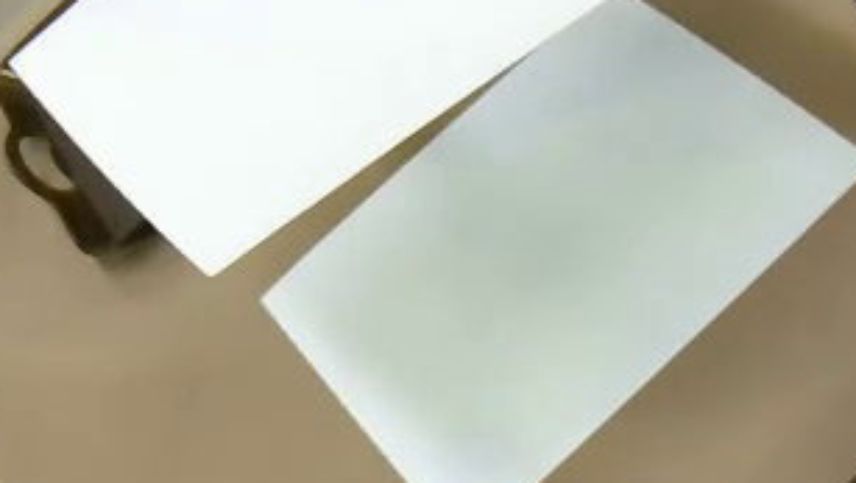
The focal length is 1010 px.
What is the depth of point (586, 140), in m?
0.564
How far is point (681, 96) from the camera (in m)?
0.558
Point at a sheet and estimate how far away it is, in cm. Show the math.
Pixel: (547, 252)
Edges: (362, 425), (741, 71)
Size in pixels = √((741 - 362)² + (425 - 71)²) = 519 px
Actual size ≈ 29.3 cm
Depth = focal length × actual size / size in pixels = 1010 × 29.3 / 519 = 57.0 cm
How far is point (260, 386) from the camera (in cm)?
56.2
